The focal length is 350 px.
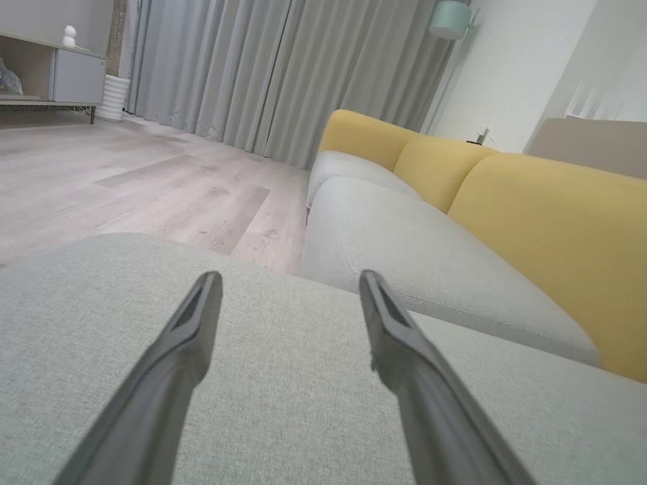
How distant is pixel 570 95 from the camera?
5.673ft

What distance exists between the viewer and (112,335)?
0.24 meters

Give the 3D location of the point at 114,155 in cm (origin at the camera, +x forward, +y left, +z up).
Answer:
(192.8, 122.5, 51.3)

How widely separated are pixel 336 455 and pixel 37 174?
1690mm

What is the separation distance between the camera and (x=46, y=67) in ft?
6.23

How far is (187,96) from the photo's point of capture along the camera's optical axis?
338.8cm

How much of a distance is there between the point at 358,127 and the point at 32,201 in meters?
2.24

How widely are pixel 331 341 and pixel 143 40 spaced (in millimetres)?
3930

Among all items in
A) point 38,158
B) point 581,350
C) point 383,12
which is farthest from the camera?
point 383,12

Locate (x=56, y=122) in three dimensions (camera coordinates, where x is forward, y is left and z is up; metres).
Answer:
(2.206, 1.835, 0.834)

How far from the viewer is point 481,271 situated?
787 millimetres

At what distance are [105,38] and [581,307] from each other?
3.54 meters

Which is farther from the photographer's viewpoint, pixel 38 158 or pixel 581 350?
pixel 38 158

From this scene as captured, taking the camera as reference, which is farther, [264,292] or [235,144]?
[235,144]

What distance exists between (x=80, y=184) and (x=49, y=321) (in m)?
1.45

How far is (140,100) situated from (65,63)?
4.760 feet

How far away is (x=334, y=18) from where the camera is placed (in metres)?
3.26

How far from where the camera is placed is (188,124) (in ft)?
11.39

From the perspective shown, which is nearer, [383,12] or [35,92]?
[35,92]

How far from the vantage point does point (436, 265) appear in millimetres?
734

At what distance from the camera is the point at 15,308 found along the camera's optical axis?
24.1 centimetres

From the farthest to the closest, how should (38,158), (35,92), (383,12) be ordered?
1. (383,12)
2. (35,92)
3. (38,158)

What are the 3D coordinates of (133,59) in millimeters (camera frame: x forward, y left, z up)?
(3239, 1851, 1804)
